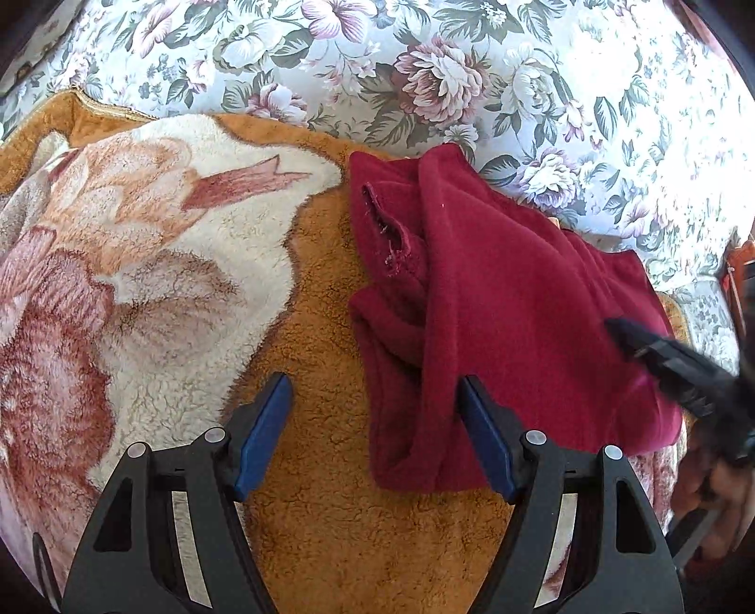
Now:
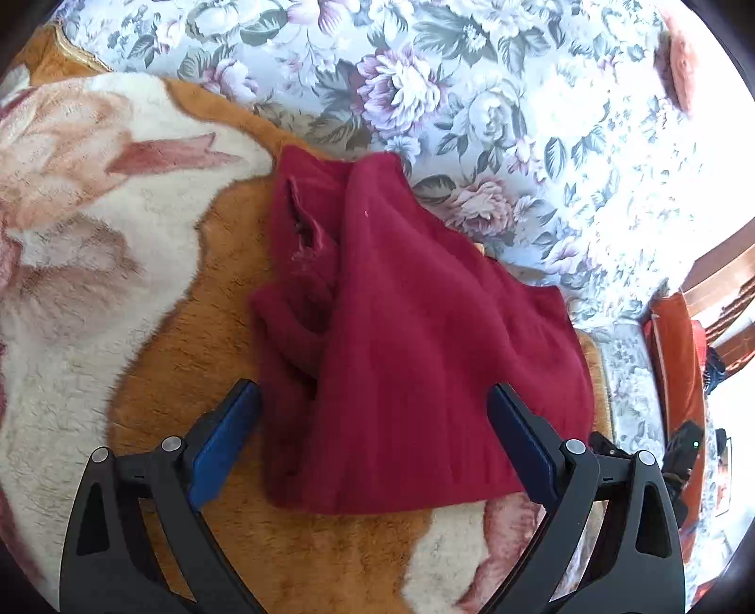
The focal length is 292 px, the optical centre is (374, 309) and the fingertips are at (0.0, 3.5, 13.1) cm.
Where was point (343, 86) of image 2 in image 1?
[387, 87]
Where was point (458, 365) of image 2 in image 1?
[552, 338]
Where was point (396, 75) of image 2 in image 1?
[435, 67]
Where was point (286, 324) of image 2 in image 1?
[386, 321]
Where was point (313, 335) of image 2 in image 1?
[412, 327]
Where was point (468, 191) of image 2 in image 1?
[532, 167]
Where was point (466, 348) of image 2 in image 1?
[558, 320]
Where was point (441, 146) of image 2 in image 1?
[496, 127]
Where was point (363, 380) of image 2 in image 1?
[465, 360]
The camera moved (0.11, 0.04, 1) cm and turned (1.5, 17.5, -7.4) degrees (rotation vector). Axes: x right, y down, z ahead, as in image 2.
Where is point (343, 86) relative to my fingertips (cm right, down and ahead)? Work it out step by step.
In image 1: (387, 87)
Lens distortion: too large to triangulate
Depth by eye ≈ 19.0 cm
Right of the camera ≈ -2.6 cm
Down from the camera ≈ -18.7 cm
From the fingertips = (right, down, depth) - fingertips = (-2.6, -18.7, 19.0) - (0.0, 3.5, 13.1) = (-2.6, -22.2, 5.9) cm
Would closing now pinch that exact spot? no
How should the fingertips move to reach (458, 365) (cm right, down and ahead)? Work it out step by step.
In image 1: (552, 338)
Lens distortion: too large to triangulate
Depth by eye ≈ 15.0 cm
Right of the camera ≈ 4.6 cm
Down from the camera ≈ 3.0 cm
From the fingertips = (right, down, depth) - fingertips = (4.6, 3.0, 15.0) - (0.0, 3.5, 13.1) = (4.6, -0.5, 1.9) cm
Would closing now pinch that exact spot? no
